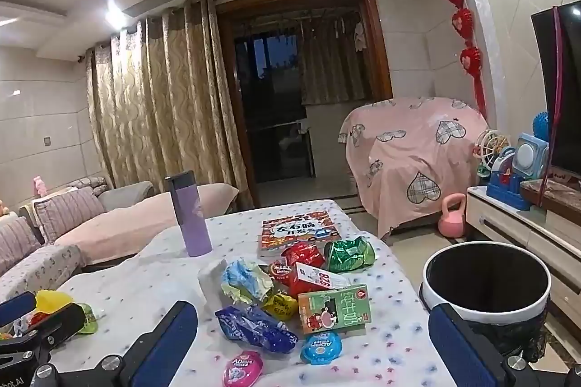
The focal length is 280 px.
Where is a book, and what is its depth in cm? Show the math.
Position in the image: (299, 232)
Edges: (261, 238), (334, 223)
Apparent size = sqrt((334 - 261)^2 + (238 - 223)^2) = 75 px
Actual size ≈ 16.3 cm
Depth = focal length * actual size / apparent size = 280 * 16.3 / 75 = 60.9 cm
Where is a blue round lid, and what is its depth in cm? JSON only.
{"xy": [321, 347], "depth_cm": 28.8}
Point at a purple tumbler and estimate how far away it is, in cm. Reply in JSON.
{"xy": [190, 213], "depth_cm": 57.5}
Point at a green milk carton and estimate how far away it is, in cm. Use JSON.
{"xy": [334, 311], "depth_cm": 32.0}
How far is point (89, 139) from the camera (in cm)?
223.4
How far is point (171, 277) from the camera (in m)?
0.519
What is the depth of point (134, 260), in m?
0.617
